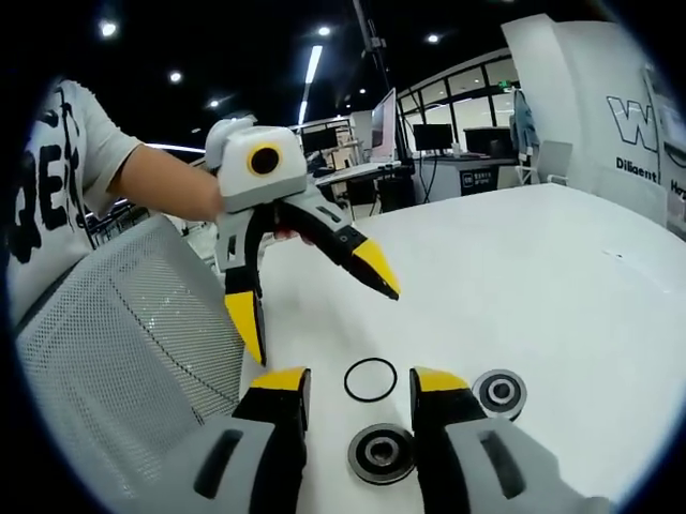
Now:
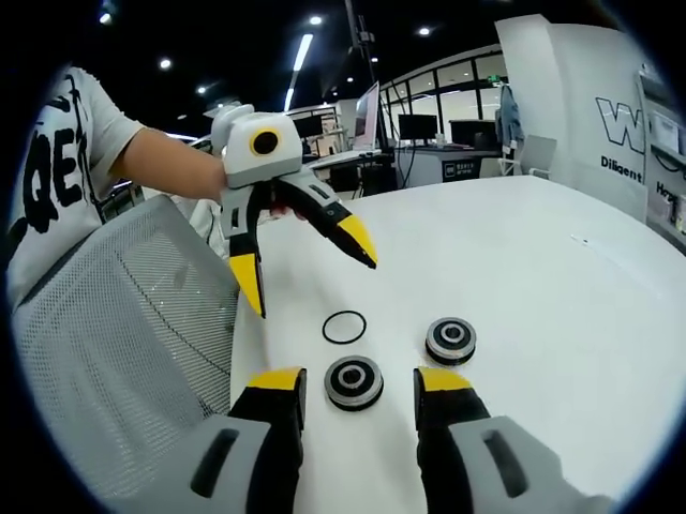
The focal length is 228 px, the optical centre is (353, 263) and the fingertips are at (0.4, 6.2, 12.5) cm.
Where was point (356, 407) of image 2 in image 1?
[385, 483]
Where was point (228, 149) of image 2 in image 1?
[224, 168]
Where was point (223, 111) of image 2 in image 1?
[219, 126]
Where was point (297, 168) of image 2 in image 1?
[302, 188]
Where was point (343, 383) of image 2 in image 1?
[371, 460]
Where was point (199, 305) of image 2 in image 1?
[203, 340]
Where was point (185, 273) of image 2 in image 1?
[187, 303]
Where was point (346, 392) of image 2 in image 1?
[375, 469]
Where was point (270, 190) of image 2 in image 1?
[273, 212]
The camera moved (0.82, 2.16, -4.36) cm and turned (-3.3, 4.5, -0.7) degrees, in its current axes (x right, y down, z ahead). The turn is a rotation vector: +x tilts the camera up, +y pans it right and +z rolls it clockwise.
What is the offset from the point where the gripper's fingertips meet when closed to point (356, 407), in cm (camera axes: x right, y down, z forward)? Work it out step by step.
In image 1: (385, 483)
Lens distortion: too large to triangulate
Depth ≈ 13.4 cm
Right of the camera ≈ 0.3 cm
Down from the camera ≈ 9.9 cm
From the fingertips = (right, down, depth) - fingertips = (0.3, 9.9, 13.4) - (0.4, 6.2, 12.5) = (-0.1, 3.7, 0.9) cm
If I closed now, would that point be between the fingertips? no
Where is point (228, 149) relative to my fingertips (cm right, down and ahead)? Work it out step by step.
In image 1: (224, 168)
Lens distortion: too large to triangulate
Depth ≈ 15.9 cm
Right of the camera ≈ -10.9 cm
Down from the camera ≈ -10.0 cm
From the fingertips = (right, down, depth) - fingertips = (-10.9, -10.0, 15.9) - (0.4, 6.2, 12.5) = (-11.3, -16.2, 3.4) cm
If I closed now, would that point be between the fingertips? no
